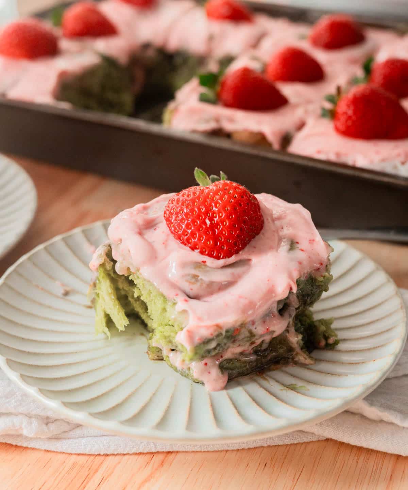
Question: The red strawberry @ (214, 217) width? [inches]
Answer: Just about 1.4 in.

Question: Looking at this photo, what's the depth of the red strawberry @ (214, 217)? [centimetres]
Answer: 33.4 cm from the camera.

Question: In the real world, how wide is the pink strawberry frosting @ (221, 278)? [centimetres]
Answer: Around 8.3 cm, I'd say.

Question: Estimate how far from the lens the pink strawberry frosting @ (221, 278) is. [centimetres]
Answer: Around 32.8 cm.

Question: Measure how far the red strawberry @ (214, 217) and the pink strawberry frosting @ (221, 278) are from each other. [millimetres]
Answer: Best guess: 22 mm.

